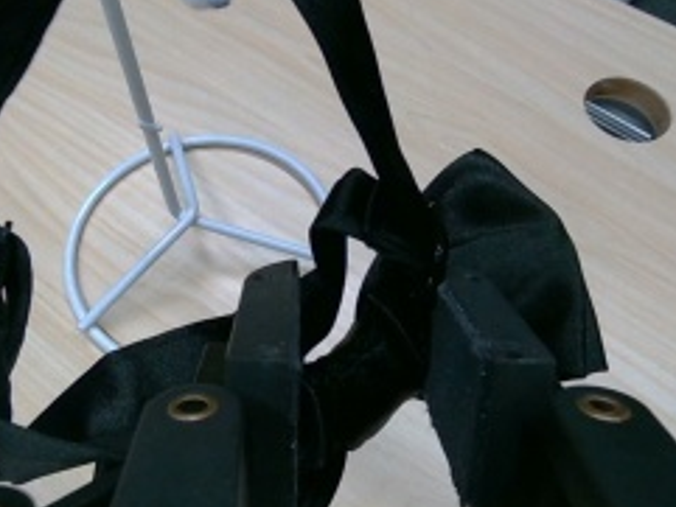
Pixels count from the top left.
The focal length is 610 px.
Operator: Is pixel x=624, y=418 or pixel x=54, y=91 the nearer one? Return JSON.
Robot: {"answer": "pixel x=624, y=418"}
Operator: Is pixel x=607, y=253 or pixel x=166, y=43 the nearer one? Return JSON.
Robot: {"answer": "pixel x=607, y=253"}
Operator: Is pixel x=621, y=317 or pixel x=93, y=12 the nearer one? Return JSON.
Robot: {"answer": "pixel x=621, y=317"}
